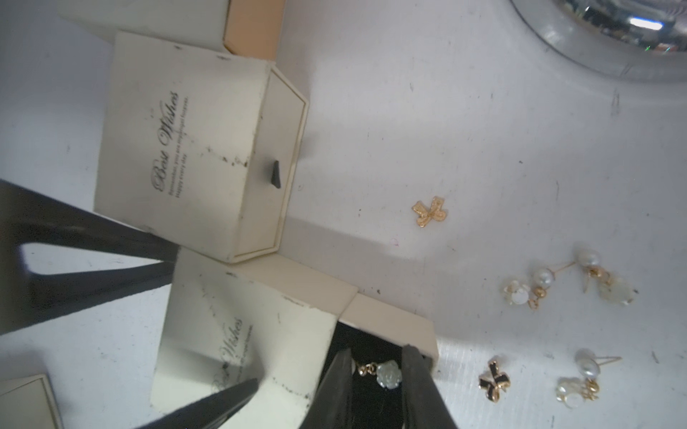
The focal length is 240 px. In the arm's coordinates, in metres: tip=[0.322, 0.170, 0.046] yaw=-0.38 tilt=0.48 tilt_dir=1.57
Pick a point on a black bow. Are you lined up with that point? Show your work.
Black bow: at (497, 377)
Going straight down, the gripper lands at: (374, 320)
Error right in the picture ≈ 0.061 m
Error up in the picture ≈ -0.021 m
Picture right, in the arm's axes = (cos(yaw), sin(yaw)) = (cos(-0.38), sin(-0.38)) = (0.929, -0.371)
Picture up, in the arm's axes = (-sin(yaw), cos(yaw)) = (0.371, 0.929)
Move = error right × picture right + error up × picture up = 0.061 × (0.929, -0.371) + (-0.021) × (0.371, 0.929) = (0.049, -0.042) m
Target = tip + move = (0.322, 0.170) + (0.049, -0.042) = (0.371, 0.128) m
Distance to move = √(0.049² + (-0.042)²) = 0.065 m
Lined up (within 0.02 m)? 0.065 ≥ 0.02, so no
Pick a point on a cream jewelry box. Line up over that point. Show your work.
Cream jewelry box: at (238, 334)
Going straight down, the gripper lands at: (374, 320)
Error right in the picture ≈ -0.057 m
Error up in the picture ≈ 0.003 m
Picture right, in the arm's axes = (cos(yaw), sin(yaw)) = (cos(-0.38), sin(-0.38)) = (0.929, -0.371)
Picture up, in the arm's axes = (-sin(yaw), cos(yaw)) = (0.371, 0.929)
Move = error right × picture right + error up × picture up = -0.057 × (0.929, -0.371) + 0.003 × (0.371, 0.929) = (-0.052, 0.024) m
Target = tip + move = (0.322, 0.170) + (-0.052, 0.024) = (0.270, 0.194) m
Distance to move = √((-0.052)² + 0.024²) = 0.057 m
Lined up to begin with (within 0.02 m)? 0.057 ≥ 0.02, so no
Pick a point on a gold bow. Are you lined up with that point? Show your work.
Gold bow: at (429, 212)
Going straight down, the gripper lands at: (374, 320)
Error right in the picture ≈ 0.028 m
Error up in the picture ≈ 0.055 m
Picture right, in the arm's axes = (cos(yaw), sin(yaw)) = (cos(-0.38), sin(-0.38)) = (0.929, -0.371)
Picture up, in the arm's axes = (-sin(yaw), cos(yaw)) = (0.371, 0.929)
Move = error right × picture right + error up × picture up = 0.028 × (0.929, -0.371) + 0.055 × (0.371, 0.929) = (0.046, 0.041) m
Target = tip + move = (0.322, 0.170) + (0.046, 0.041) = (0.368, 0.211) m
Distance to move = √(0.046² + 0.041²) = 0.062 m
Lined up (within 0.02 m)? 0.062 ≥ 0.02, so no
